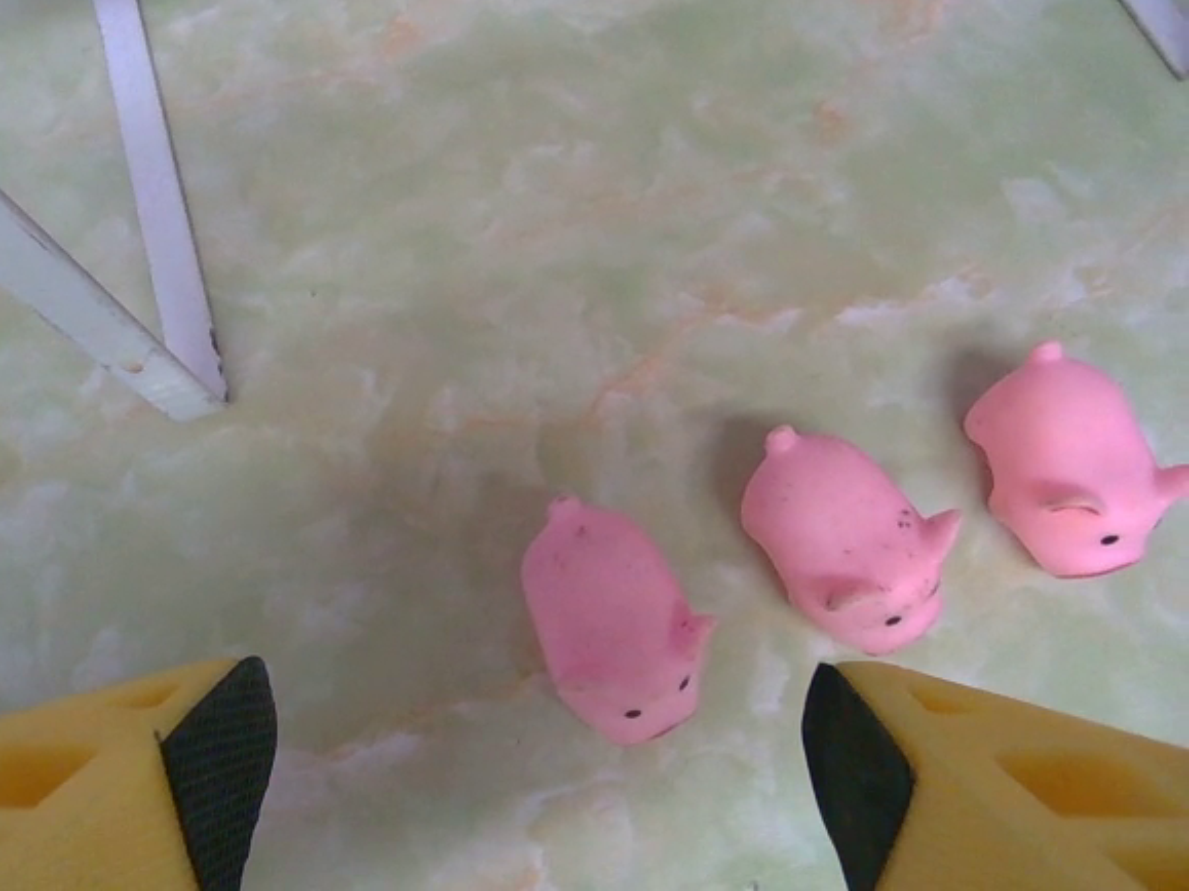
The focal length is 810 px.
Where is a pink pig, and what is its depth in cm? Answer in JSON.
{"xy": [1081, 491], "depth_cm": 16.0}
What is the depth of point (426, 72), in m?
0.23
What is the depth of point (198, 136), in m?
0.22
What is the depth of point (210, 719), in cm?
7.8
